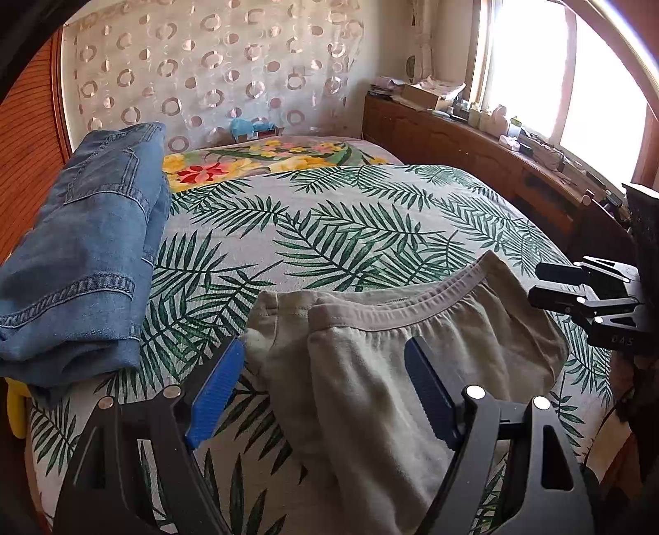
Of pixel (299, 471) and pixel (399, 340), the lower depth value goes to pixel (299, 471).
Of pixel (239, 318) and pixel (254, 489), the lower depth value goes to pixel (254, 489).
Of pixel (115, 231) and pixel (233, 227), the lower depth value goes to pixel (115, 231).
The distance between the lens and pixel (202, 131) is 1491 millimeters.
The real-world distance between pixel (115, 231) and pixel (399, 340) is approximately 188 millimeters.
